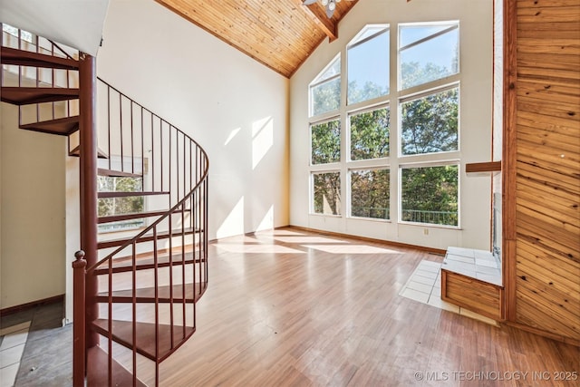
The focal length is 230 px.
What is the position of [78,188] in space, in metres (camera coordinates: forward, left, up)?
(2.54, 2.34, 0.05)

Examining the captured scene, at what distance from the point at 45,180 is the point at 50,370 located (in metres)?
2.21

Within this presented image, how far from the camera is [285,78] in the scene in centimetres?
748

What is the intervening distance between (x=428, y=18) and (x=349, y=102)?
2248 millimetres

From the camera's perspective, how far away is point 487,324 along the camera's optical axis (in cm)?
232

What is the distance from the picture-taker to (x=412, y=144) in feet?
16.7

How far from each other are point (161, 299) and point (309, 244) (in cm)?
396

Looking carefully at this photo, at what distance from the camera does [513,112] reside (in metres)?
2.27

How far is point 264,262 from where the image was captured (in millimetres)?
4223

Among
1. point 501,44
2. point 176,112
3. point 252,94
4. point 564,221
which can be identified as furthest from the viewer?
point 252,94

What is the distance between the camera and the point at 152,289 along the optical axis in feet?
6.89

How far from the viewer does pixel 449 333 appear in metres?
2.18

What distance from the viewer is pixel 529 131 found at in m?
2.20

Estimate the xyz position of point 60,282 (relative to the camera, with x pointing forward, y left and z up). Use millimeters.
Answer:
(3014, 3013, -1165)

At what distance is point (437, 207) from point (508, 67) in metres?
3.05

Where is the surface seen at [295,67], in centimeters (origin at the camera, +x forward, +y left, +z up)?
(735, -19, 403)

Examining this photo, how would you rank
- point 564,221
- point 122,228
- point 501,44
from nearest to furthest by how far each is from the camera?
point 564,221, point 501,44, point 122,228

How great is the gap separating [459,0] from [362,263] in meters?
5.34

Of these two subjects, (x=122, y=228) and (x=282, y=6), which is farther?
(x=282, y=6)

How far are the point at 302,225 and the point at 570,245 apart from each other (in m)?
5.69

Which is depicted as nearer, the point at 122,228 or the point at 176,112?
the point at 122,228

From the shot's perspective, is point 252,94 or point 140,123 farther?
point 252,94

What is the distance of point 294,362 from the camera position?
1.83m
